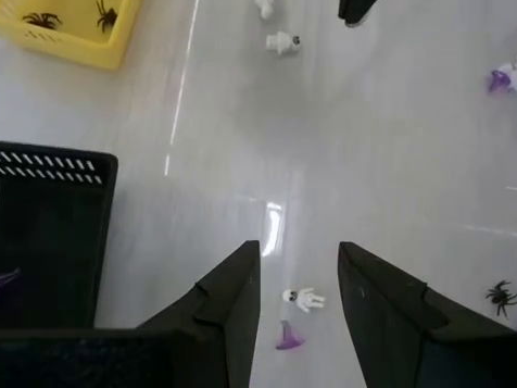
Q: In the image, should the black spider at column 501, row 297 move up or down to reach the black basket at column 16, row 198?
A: up
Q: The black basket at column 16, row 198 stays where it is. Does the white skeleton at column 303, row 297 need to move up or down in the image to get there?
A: up
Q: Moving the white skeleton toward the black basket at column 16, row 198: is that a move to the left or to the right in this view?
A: left
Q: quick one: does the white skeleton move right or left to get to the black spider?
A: right
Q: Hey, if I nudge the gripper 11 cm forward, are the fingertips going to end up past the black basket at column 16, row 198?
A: no
